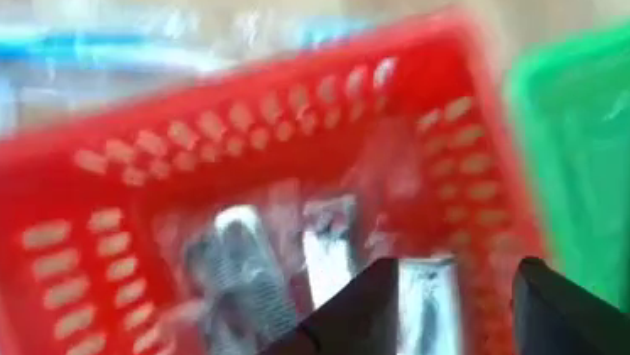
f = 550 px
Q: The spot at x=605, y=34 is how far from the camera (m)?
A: 0.110 meters.
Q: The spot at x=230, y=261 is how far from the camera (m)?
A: 0.163 meters.
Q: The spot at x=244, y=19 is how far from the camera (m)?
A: 0.170 meters.
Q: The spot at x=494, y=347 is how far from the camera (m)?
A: 0.154 meters.
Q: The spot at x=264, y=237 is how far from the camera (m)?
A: 0.163 meters.
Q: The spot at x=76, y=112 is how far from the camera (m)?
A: 0.173 meters.
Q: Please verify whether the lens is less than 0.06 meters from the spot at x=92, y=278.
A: No.
